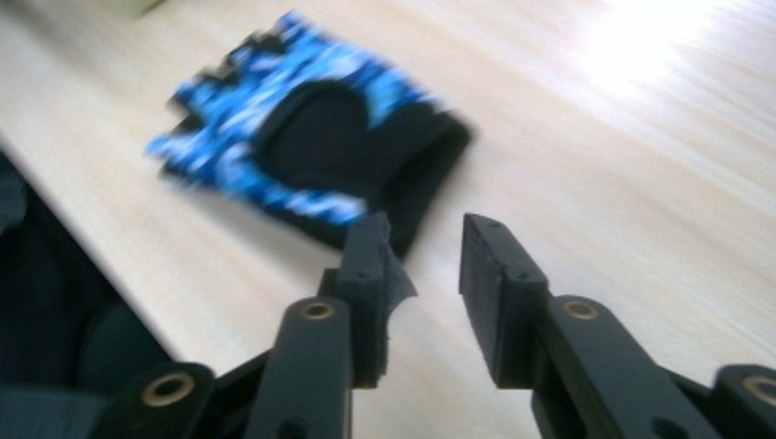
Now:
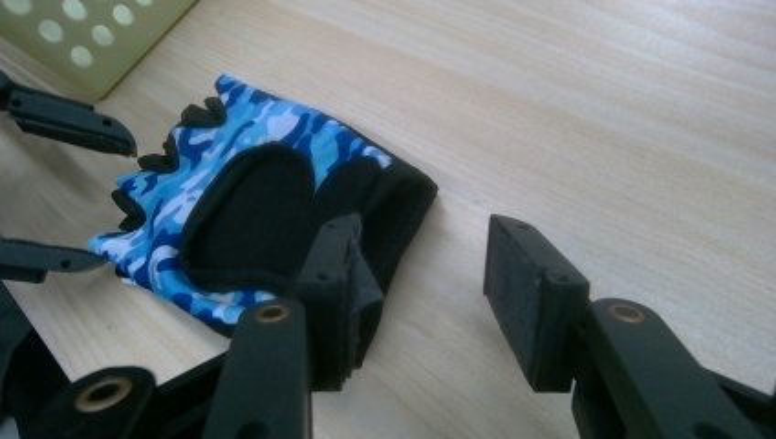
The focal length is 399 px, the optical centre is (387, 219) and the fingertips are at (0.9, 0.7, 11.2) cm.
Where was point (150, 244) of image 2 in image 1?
[216, 146]
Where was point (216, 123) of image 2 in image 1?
[280, 54]
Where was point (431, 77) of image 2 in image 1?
[467, 55]
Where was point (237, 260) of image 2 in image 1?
[306, 167]
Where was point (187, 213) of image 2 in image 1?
[252, 123]
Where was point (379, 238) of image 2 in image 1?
[416, 177]
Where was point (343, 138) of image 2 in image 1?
[397, 88]
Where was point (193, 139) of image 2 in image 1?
[254, 65]
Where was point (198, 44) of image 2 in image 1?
out of view
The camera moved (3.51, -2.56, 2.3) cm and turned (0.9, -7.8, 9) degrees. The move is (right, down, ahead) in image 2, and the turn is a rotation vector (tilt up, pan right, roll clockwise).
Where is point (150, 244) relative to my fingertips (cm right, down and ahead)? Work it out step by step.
Same point in image 1: (216, 146)
Lens distortion: small
Corrected for the turn = (216, 146) rotated by (-0.9, 7.8, -9) degrees = (269, 178)
Disparity in x = 269 - 150 = 119 px
Pixels from centre = 269 - 387 = -118 px
Depth = (focal length × move right - pixels from centre × move ahead) / disparity = (399 × 3.51 - (-118) × 2.3) / 119 = (1400.49 - (-271.4)) / 119 = 1671.89 / 119 = 14.0 cm
Right of the camera = (x - centre x) × depth / focal length = (150 - 387) × 14.0 / 399 = -8.3 cm
Down from the camera = (y - centre y) × depth / focal length = (244 - 219) × 14.0 / 399 = 0.9 cm
Offset = (right, down, depth) - fingertips = (-8.3, 0.9, 14.0) - (0.9, 0.7, 11.2) = (-9.2, 0.2, 2.8) cm
Would the fingertips close on that exact spot? no
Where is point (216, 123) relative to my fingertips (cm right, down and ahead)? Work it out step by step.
Same point in image 1: (280, 54)
Lens distortion: small
Corrected for the turn = (280, 54) rotated by (-0.9, 7.8, -9) degrees = (314, 80)
Disparity in x = 314 - 216 = 98 px
Pixels from centre = 314 - 387 = -73 px
Depth = (focal length × move right - pixels from centre × move ahead) / disparity = (399 × 3.51 - (-73) × 2.3) / 98 = (1400.49 - (-167.9)) / 98 = 1568.39 / 98 = 16.0 cm
Right of the camera = (x - centre x) × depth / focal length = (216 - 387) × 16.0 / 399 = -6.9 cm
Down from the camera = (y - centre y) × depth / focal length = (123 - 219) × 16.0 / 399 = -3.8 cm
Offset = (right, down, depth) - fingertips = (-6.9, -3.8, 16.0) - (0.9, 0.7, 11.2) = (-7.8, -4.5, 4.8) cm
Would the fingertips close on that exact spot? no
